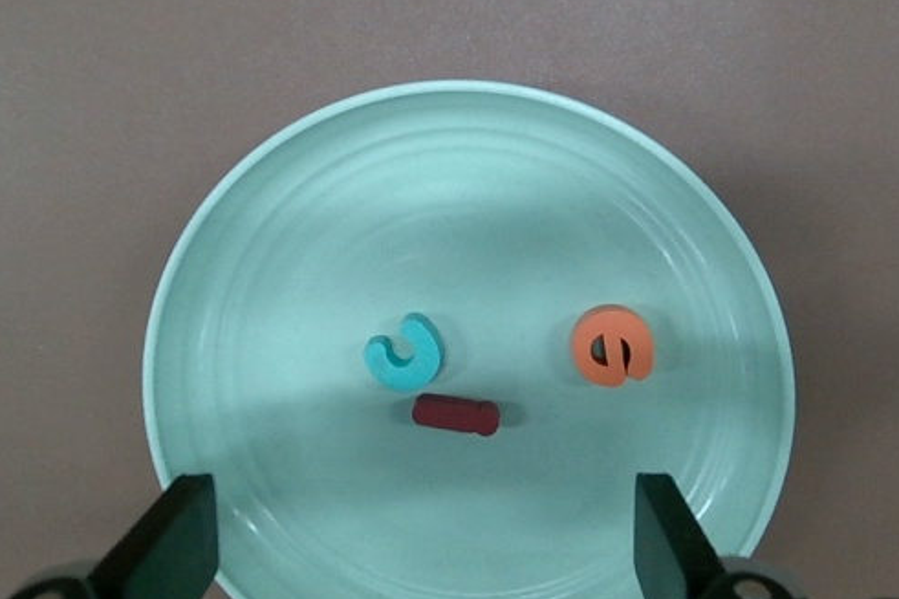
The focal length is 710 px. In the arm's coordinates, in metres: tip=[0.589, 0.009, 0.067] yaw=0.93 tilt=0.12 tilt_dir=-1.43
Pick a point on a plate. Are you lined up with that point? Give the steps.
Plate: at (486, 207)
Spot straight below the gripper: (459, 371)
Offset right in the image ≈ 0.010 m
Offset up in the image ≈ 0.054 m
Image right, in the arm's axes = (cos(yaw), sin(yaw)) = (cos(0.93), sin(0.93)) = (0.598, 0.802)
Image up, in the arm's axes = (-sin(yaw), cos(yaw)) = (-0.802, 0.598)
Move = offset right * image right + offset up * image up = 0.010 * (0.598, 0.802) + 0.054 * (-0.802, 0.598) = (-0.037, 0.040) m
New position = tip + move = (0.589, 0.009) + (-0.037, 0.040) = (0.552, 0.049) m
Length of the move = sqrt((-0.037)^2 + 0.040^2) = 0.054 m
Lined up (within 0.02 m)? 0.054 >= 0.02, so no
